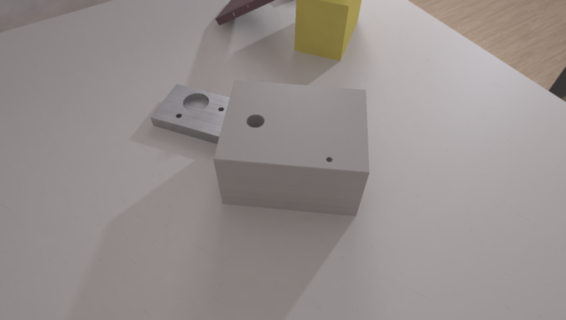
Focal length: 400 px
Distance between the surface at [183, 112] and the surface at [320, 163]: 21.1 centimeters
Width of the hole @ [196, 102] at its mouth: 3.3 centimeters
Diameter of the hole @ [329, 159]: 0.6 centimeters
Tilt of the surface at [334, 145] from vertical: 90°
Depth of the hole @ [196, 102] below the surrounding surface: 0.8 centimeters
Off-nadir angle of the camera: 38°
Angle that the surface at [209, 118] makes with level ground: 0°
